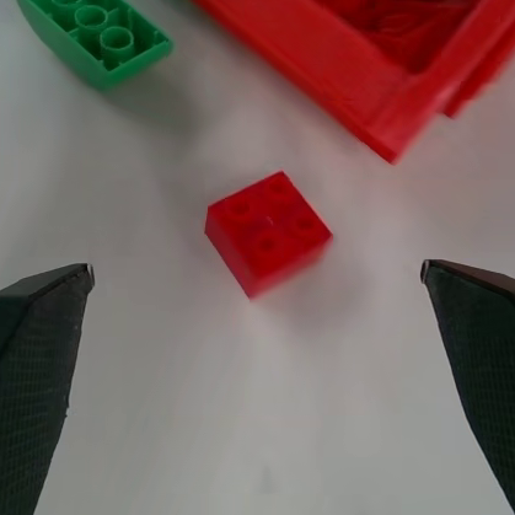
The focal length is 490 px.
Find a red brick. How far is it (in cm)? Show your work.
Location: (266, 230)
Edge pixels: (222, 260), (307, 203)
Size in pixels = √((307 − 222)² + (260 − 203)²) = 102 px
Physical size ≈ 3.6 cm
Depth = focal length × physical size / size in pixels = 490 × 3.6 / 102 = 17.3 cm
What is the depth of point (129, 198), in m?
0.19
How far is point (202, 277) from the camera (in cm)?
17.8
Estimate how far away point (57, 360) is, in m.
0.08
